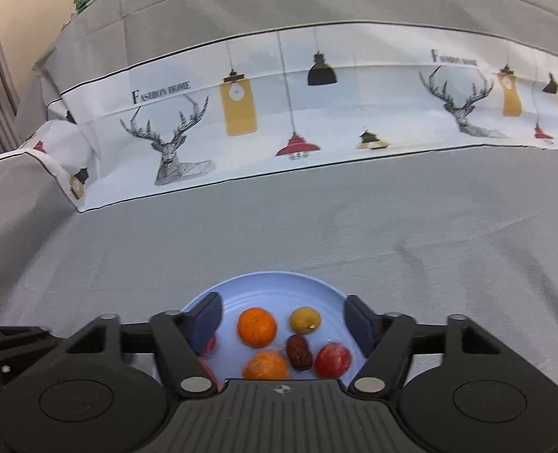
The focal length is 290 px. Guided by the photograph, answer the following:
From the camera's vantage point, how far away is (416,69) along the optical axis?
0.48 meters

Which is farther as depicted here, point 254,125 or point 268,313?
point 254,125

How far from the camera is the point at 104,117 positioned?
20.08 inches

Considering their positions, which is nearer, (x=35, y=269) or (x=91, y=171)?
(x=35, y=269)

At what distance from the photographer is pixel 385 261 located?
31.1 centimetres

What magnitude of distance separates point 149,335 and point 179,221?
1.183 ft

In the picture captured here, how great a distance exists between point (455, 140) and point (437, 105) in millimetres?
91

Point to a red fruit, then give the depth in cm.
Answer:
(334,361), 21.6 cm

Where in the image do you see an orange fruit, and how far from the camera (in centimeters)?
[257, 326], 25.1 centimeters

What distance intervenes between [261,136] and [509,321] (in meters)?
0.50

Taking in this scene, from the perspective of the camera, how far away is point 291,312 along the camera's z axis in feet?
0.92

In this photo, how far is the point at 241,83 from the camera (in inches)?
20.26

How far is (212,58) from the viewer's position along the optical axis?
49.2 cm

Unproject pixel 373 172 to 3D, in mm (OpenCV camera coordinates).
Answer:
(147, -85, 438)

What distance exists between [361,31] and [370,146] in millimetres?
230

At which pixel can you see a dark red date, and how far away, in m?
(299, 352), 0.234 m

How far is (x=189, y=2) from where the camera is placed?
0.43 meters

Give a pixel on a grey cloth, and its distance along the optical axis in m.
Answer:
[326,234], 0.357 m

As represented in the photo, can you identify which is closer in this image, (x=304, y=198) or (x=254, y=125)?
(x=304, y=198)

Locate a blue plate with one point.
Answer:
(271,285)

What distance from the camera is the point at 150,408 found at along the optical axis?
0.05 meters

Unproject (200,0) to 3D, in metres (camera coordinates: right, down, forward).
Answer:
(-0.156, -0.442, 0.434)
